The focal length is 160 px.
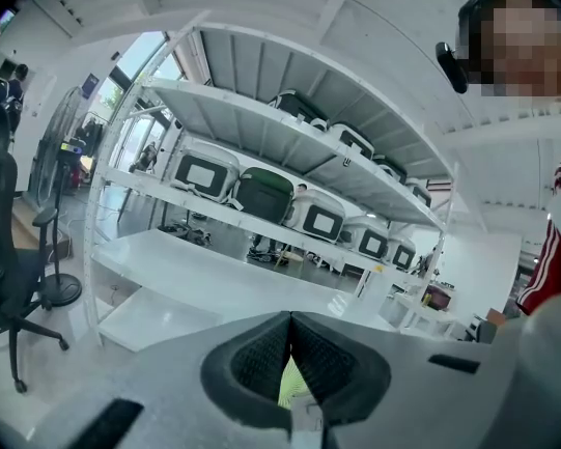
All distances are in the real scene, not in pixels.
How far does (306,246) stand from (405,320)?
1.060 m

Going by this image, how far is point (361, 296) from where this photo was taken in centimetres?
138.5

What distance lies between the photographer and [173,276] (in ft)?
2.085

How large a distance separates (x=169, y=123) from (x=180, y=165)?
17.984 ft

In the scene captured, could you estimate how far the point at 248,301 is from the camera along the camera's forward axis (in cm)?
69.6

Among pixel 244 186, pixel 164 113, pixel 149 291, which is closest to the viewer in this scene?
pixel 149 291

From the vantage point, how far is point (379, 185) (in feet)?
2.354

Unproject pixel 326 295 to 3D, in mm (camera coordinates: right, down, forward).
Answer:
(360, 559, 1131)

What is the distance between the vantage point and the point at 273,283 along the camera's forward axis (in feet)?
3.301

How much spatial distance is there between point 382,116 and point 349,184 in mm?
472

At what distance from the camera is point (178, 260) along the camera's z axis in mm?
793

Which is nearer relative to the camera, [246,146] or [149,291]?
[149,291]

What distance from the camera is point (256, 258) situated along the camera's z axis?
2.564 meters

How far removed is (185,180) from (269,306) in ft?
2.365

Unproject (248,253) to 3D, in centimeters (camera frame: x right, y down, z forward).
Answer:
(-58.5, 52.3, 276.4)

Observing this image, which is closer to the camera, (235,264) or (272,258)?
(235,264)

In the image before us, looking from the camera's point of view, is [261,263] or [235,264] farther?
[261,263]

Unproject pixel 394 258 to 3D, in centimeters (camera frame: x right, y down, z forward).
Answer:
(77.2, 22.6, 89.1)

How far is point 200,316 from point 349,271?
12.872ft

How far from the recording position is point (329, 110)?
35.73 inches

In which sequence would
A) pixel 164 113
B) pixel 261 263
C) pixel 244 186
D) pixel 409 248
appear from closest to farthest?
pixel 244 186, pixel 409 248, pixel 261 263, pixel 164 113

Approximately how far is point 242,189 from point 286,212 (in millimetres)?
255

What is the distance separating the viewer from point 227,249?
2.609 m
